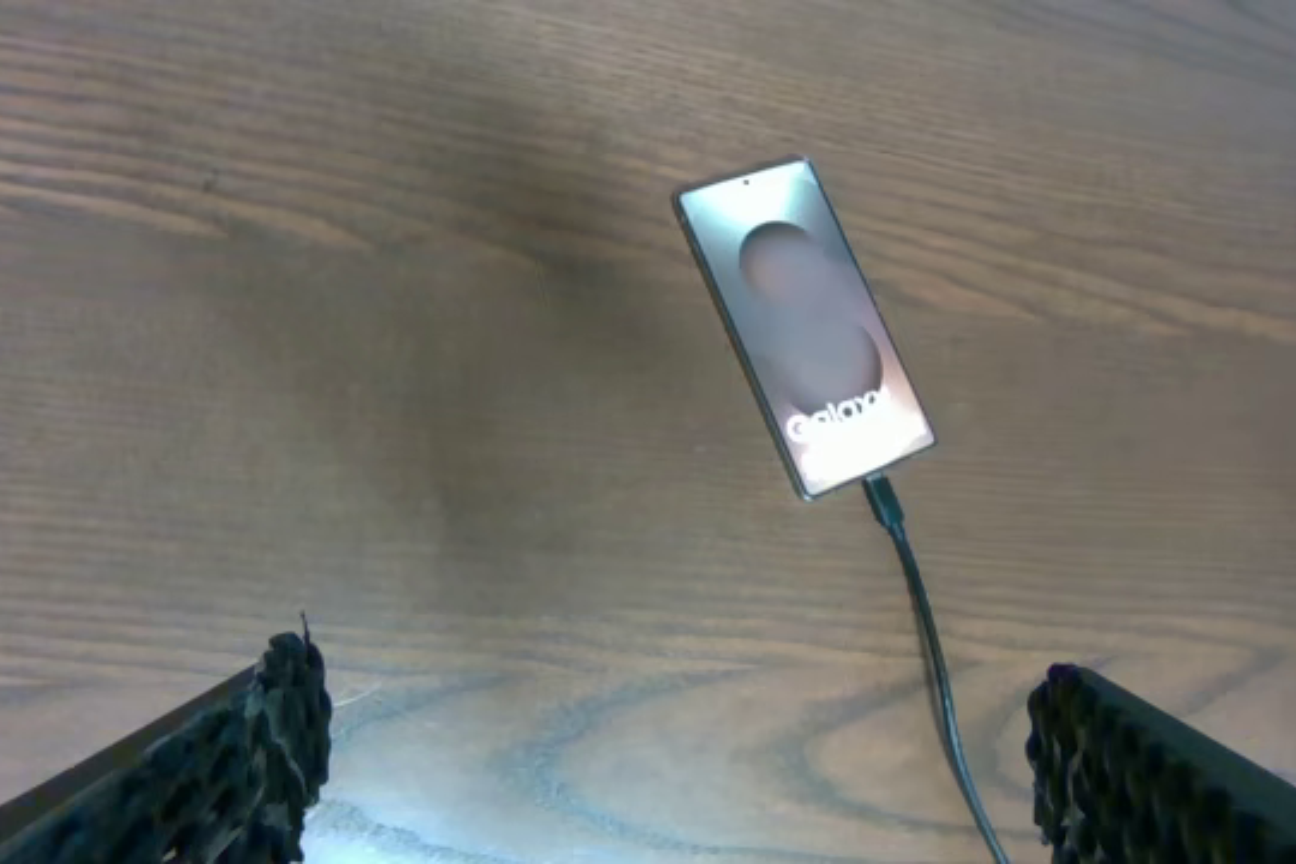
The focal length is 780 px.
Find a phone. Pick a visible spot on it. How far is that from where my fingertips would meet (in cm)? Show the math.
Where the fingertips would meet: pixel (688, 709), depth ≈ 9.5 cm
Phone: pixel (846, 418), depth ≈ 37.6 cm
Ahead = object depth - fingertip depth = 37.6 - 9.5 = 28.1 cm
Right of the fingertips ≈ 7.3 cm
Down from the fingertips ≈ -4.1 cm
Distance = √(ahead² + right² + down²) = √(28.1² + 7.3² + (-4.1)²) = 29.3 cm
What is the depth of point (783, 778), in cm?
33.5
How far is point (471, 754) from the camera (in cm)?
30.6
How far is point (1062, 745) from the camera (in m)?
0.096
